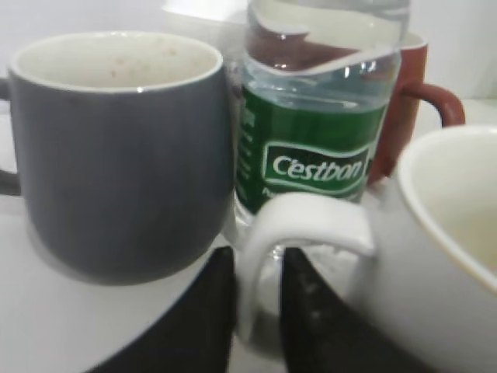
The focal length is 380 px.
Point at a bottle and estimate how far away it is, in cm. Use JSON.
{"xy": [321, 61], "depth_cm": 12.5}
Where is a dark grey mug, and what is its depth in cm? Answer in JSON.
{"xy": [121, 130], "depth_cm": 12.2}
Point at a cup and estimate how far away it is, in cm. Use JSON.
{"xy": [411, 89], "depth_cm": 19.5}
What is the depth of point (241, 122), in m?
0.152
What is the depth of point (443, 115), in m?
0.184
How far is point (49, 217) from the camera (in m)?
0.143
